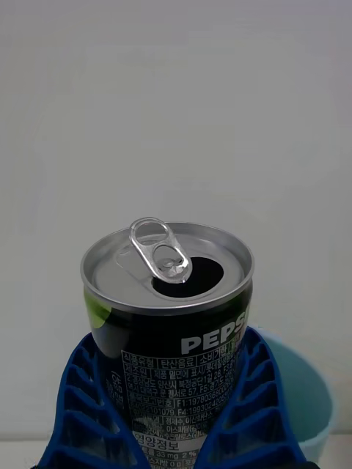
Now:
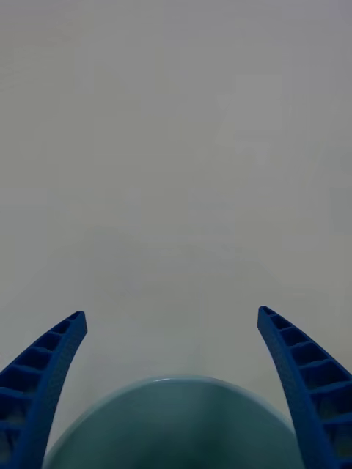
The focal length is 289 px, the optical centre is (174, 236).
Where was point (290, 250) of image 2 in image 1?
[314, 265]
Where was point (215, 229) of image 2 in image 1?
[267, 242]
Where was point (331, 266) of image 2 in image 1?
[341, 281]
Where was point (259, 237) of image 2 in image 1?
[294, 252]
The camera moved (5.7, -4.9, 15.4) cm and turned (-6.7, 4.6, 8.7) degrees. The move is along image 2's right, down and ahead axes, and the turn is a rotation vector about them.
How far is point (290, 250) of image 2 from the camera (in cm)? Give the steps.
Same point in image 1: (314, 265)
Lens distortion: small
Corrected for the turn = (314, 265) rotated by (6.7, -4.6, -8.7) degrees = (286, 212)
Shift in y = 212 − 250 = -38 px
Pixels from centre = 212 − 236 = -24 px
Depth = (focal length × move down − pixels from centre × move ahead) ÷ shift = (289 × (-4.9) − (-24) × 15.4) ÷ (-38) = (-1416.1 − (-369.6)) ÷ (-38) = -1046.5 ÷ (-38) = 27.5 cm
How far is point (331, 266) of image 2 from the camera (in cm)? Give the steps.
Same point in image 1: (341, 281)
Lens distortion: small
Corrected for the turn = (341, 281) rotated by (6.7, -4.6, -8.7) degrees = (313, 223)
Shift in y = 223 − 266 = -43 px
Pixels from centre = 223 − 236 = -13 px
Depth = (focal length × move down − pixels from centre × move ahead) ÷ shift = (289 × (-4.9) − (-13) × 15.4) ÷ (-43) = (-1416.1 − (-200.2)) ÷ (-43) = -1215.9 ÷ (-43) = 28.3 cm
